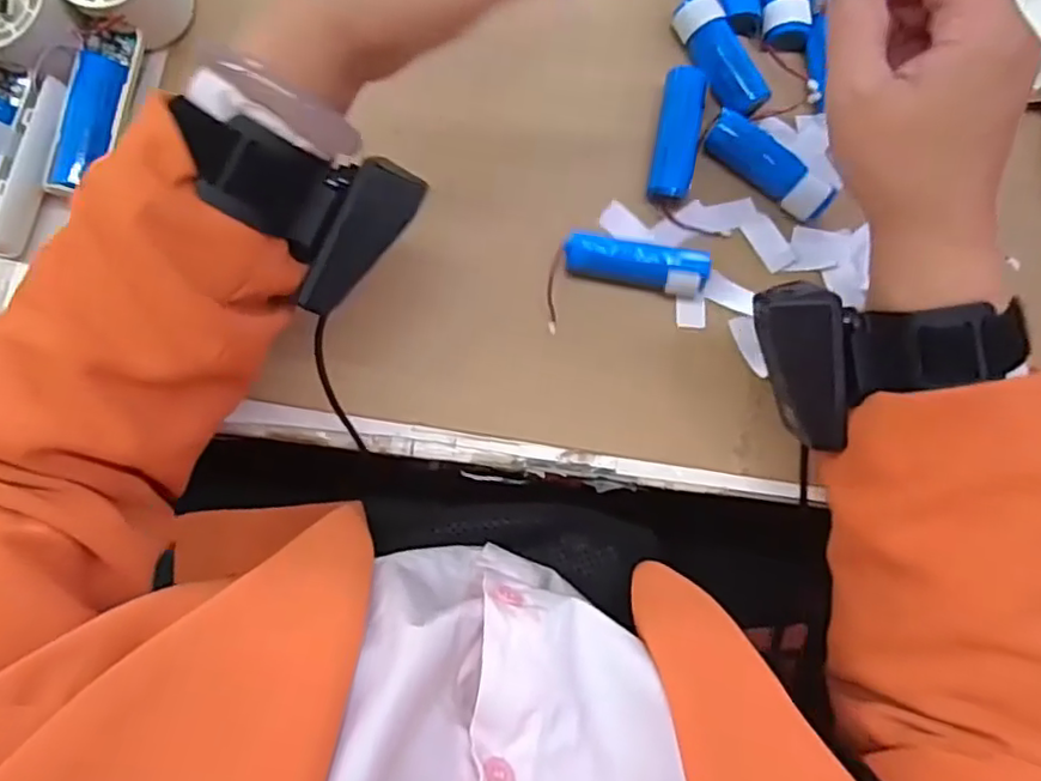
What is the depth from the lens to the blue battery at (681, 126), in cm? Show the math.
Opposite edges: (690, 65), (665, 204)
Actual size parallel to the image plane ~ 7.7 cm
Size in pixels = sqrt((690 - 665)**2 + (204 - 65)**2) = 141 px
Focal length ~ 700 px
Distance = focal length * actual size / size in pixels = 700 * 7.7 / 141 = 38.2 cm
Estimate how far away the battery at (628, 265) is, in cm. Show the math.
Opposite edges: (562, 252), (709, 278)
Actual size parallel to the image plane ~ 7.7 cm
Size in pixels = sqrt((709 - 562)**2 + (278 - 252)**2) = 149 px
Distance = focal length * actual size / size in pixels = 700 * 7.7 / 149 = 36.2 cm
